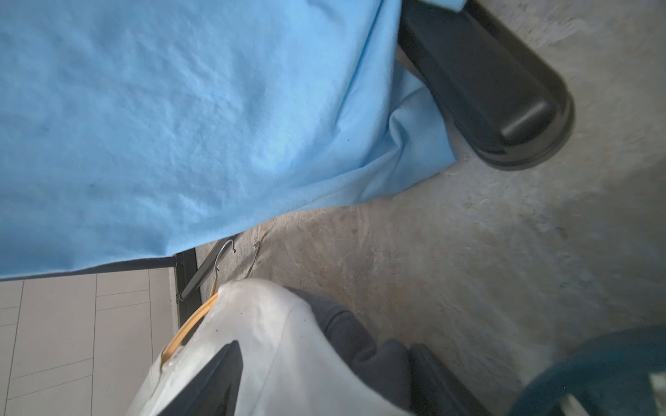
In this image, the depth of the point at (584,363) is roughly 65 millimetres.
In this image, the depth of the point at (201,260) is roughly 506 millimetres.
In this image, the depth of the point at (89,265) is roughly 119 millimetres.
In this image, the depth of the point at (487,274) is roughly 134 millimetres.
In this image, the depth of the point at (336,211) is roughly 222 millimetres.
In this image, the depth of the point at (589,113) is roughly 107 millimetres.
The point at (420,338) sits 162 millimetres from the camera.
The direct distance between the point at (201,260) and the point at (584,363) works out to 556 millimetres.
